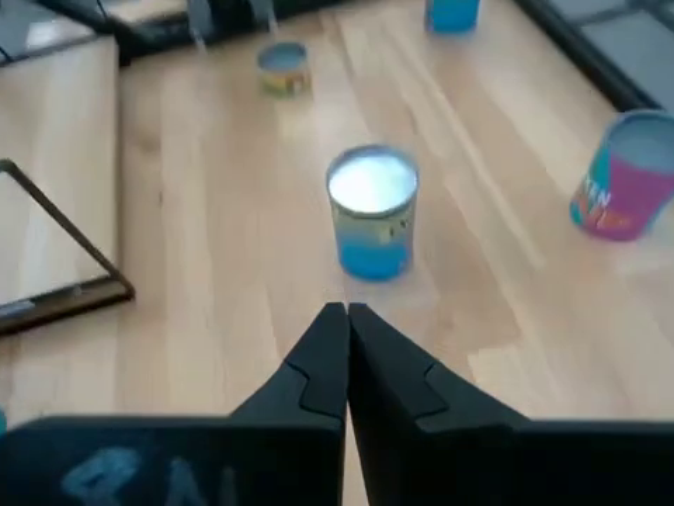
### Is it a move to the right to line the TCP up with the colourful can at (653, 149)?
Yes

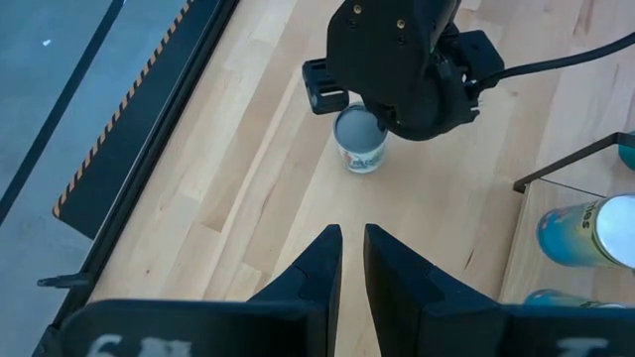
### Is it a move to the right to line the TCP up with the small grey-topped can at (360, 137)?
Yes

